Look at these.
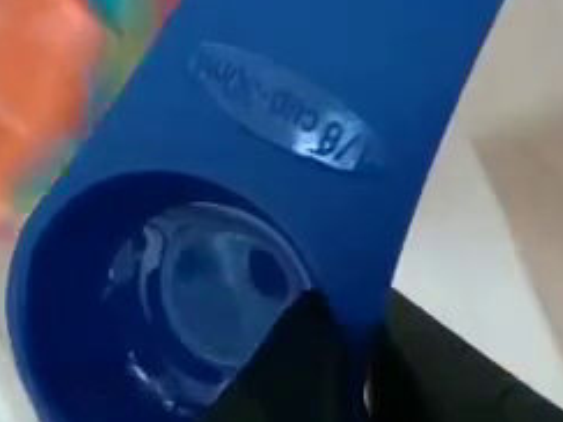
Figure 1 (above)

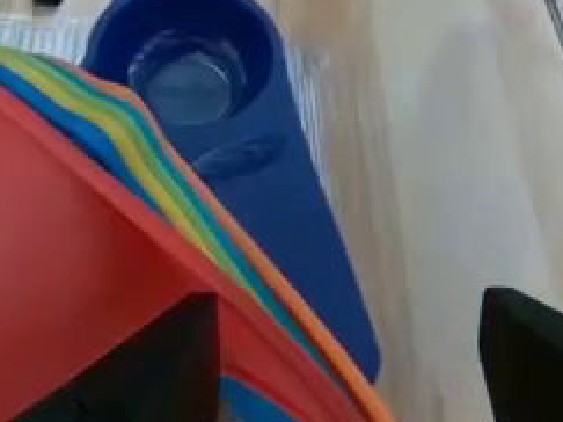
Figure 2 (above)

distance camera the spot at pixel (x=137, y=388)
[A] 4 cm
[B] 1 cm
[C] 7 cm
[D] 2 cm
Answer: C
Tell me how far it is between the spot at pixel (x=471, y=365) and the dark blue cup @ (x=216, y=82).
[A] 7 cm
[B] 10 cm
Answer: B
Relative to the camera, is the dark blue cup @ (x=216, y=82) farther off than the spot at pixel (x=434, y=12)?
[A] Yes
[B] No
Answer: B
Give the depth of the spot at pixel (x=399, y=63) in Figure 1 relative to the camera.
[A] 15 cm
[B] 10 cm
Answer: B
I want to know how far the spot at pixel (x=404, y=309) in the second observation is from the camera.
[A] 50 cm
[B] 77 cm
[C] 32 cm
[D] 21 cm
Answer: D
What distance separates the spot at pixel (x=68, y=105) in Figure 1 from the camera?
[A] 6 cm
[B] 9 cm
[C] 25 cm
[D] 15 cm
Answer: D
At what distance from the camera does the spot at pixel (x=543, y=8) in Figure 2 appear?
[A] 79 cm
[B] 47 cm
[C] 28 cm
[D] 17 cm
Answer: C
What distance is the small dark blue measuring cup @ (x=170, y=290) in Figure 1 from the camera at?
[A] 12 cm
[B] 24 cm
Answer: A
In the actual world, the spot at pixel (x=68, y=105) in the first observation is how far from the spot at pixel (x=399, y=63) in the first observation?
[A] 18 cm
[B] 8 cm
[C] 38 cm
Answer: B
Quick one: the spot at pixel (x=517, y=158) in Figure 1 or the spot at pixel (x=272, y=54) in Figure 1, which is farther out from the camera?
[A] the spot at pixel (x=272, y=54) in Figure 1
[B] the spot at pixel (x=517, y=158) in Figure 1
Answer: B
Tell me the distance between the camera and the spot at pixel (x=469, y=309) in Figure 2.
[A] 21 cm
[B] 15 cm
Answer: A
